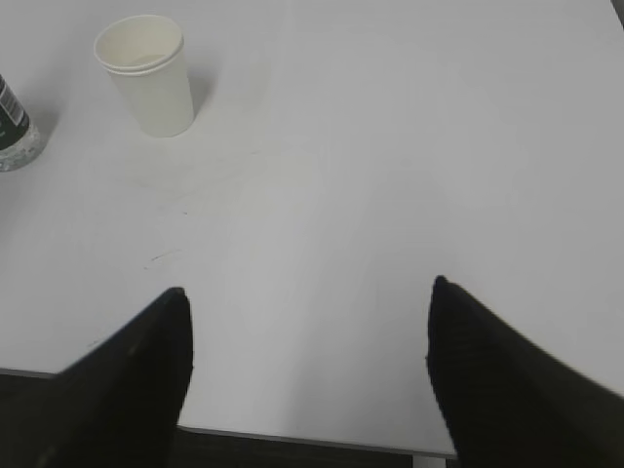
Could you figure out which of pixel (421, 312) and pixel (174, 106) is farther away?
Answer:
Of pixel (421, 312) and pixel (174, 106), the one farther from the camera is pixel (174, 106).
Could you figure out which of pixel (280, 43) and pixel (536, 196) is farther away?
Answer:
Of pixel (280, 43) and pixel (536, 196), the one farther from the camera is pixel (280, 43).
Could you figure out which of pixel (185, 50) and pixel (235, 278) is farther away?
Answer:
Of pixel (185, 50) and pixel (235, 278), the one farther from the camera is pixel (185, 50).
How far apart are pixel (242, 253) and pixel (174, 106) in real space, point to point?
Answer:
Taking depth into account, pixel (242, 253) and pixel (174, 106) are 15.2 centimeters apart.
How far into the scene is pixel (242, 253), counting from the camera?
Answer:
The image puts pixel (242, 253) at a depth of 38.1 centimeters.
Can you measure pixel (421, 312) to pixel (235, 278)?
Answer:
The distance of pixel (421, 312) from pixel (235, 278) is about 14.2 centimeters.
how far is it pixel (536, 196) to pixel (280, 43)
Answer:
The distance separating pixel (536, 196) and pixel (280, 43) is roughly 31.3 centimeters.
